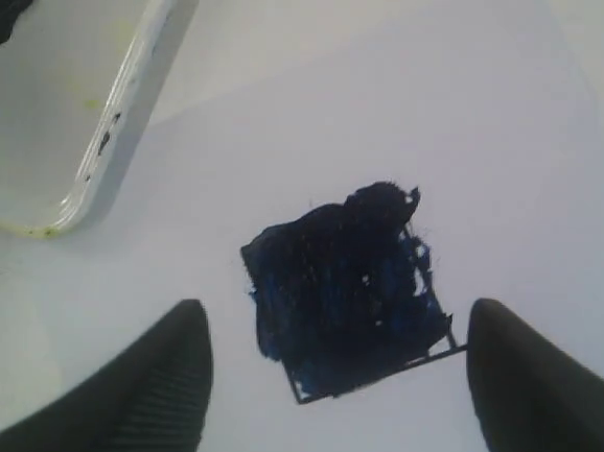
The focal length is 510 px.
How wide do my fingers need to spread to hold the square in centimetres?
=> 9.3 cm
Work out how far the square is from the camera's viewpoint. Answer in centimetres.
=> 25.4 cm
